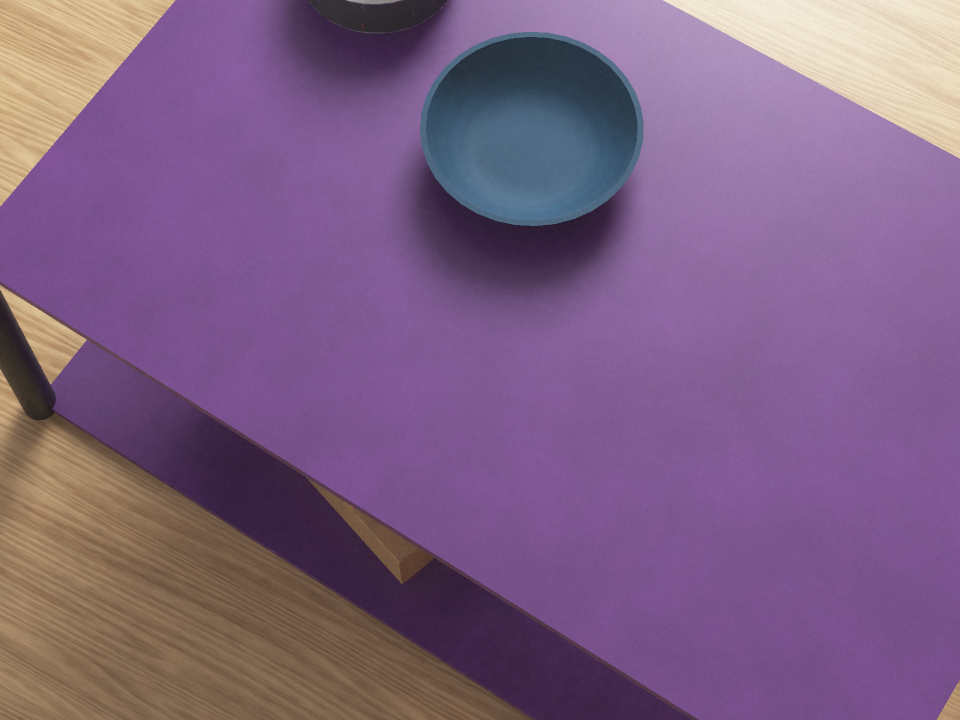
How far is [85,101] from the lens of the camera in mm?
1244

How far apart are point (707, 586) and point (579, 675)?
7.49 inches

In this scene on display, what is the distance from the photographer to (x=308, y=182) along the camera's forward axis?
1004 mm

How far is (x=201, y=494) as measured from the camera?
113.2cm

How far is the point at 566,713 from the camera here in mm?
1079

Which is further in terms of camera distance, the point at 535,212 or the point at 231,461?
the point at 231,461

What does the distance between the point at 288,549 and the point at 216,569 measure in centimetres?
4.2

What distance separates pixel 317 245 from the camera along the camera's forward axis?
0.989 m

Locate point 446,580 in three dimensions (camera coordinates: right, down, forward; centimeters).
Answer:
(-1.8, 12.1, 111.0)

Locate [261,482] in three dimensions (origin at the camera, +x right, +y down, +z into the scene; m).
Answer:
(-0.123, 0.069, 1.134)

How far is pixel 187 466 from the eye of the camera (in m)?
1.139

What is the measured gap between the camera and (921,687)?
89.6 centimetres

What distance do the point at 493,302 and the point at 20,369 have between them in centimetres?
28.4

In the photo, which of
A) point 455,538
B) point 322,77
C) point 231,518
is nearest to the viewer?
point 455,538

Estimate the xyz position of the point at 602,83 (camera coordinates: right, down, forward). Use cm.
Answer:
(6.1, -13.8, 100.7)

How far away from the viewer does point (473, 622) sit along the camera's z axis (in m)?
1.100

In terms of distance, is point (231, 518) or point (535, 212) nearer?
point (535, 212)

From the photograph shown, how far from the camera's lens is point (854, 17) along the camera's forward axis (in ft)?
4.139

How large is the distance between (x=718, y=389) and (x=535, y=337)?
9.1cm

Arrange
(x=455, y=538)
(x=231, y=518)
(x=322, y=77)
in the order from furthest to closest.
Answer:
(x=231, y=518)
(x=322, y=77)
(x=455, y=538)

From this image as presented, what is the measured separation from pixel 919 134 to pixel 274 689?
511 millimetres

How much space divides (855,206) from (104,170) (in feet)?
1.224
